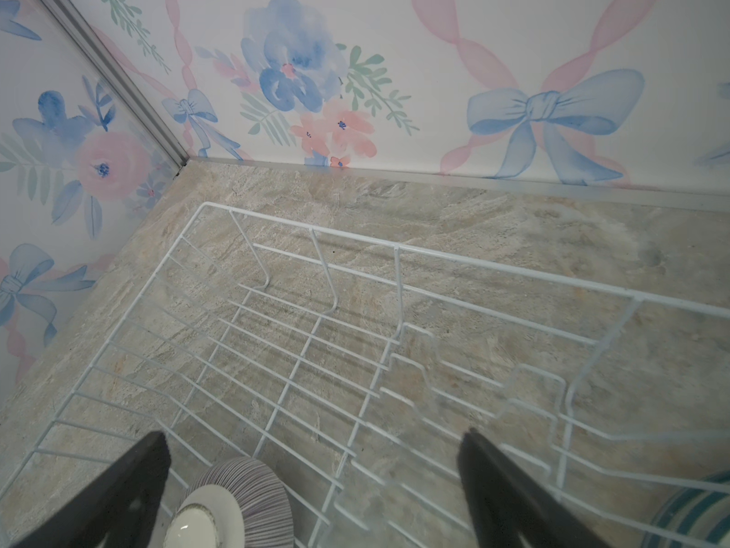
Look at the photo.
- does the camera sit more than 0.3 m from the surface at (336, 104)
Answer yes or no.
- yes
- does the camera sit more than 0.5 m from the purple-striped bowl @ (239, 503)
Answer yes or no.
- no
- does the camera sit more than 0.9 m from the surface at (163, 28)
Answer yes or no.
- no
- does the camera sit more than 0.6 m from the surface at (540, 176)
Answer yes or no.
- no
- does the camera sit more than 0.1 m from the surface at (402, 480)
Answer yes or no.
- yes
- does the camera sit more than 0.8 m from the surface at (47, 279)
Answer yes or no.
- no
